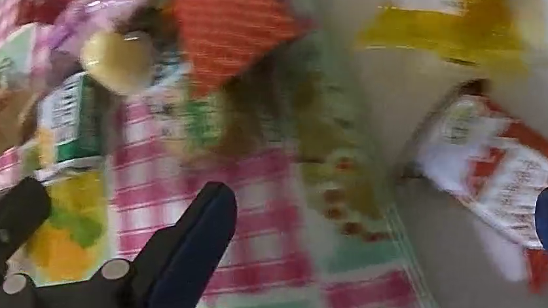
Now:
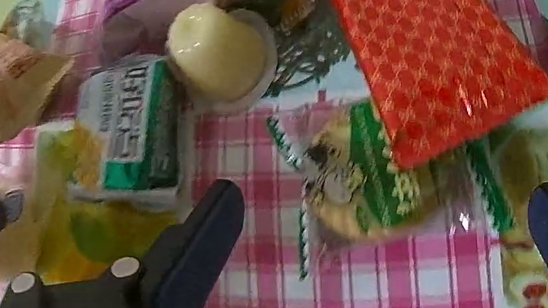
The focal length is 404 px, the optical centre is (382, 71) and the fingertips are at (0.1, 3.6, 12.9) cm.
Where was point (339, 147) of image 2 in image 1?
[178, 103]
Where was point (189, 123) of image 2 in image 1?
[110, 115]
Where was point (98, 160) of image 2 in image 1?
[52, 147]
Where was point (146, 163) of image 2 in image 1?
[79, 140]
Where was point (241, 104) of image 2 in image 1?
[136, 94]
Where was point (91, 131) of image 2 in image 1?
[48, 130]
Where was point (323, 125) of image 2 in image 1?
[173, 92]
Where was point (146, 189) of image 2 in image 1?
[81, 157]
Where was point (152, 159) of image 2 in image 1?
[83, 138]
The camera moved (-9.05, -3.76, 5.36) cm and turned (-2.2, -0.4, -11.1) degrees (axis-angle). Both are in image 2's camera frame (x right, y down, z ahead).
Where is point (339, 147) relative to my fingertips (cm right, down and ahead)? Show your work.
In image 1: (178, 103)
Lens distortion: too large to triangulate
Estimated depth: about 13.8 cm
Right of the camera = (x - centre x) * depth / focal length = (339 - 382) * 13.8 / 404 = -1.5 cm
Down from the camera = (y - centre y) * depth / focal length = (147 - 71) * 13.8 / 404 = 2.6 cm
From the fingertips = (right, down, depth) - fingertips = (-1.5, 2.6, 13.8) - (0.1, 3.6, 12.9) = (-1.6, -1.0, 0.9) cm
If I closed now, would that point be between the fingertips? maybe
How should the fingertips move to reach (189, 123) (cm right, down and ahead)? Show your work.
In image 1: (110, 115)
Lens distortion: too large to triangulate
Estimated depth: about 16.7 cm
Right of the camera: about -8.7 cm
Down from the camera: about 2.3 cm
From the fingertips = (right, down, depth) - fingertips = (-8.7, 2.3, 16.7) - (0.1, 3.6, 12.9) = (-8.8, -1.3, 3.8) cm
If I closed now, would that point be between the fingertips? no
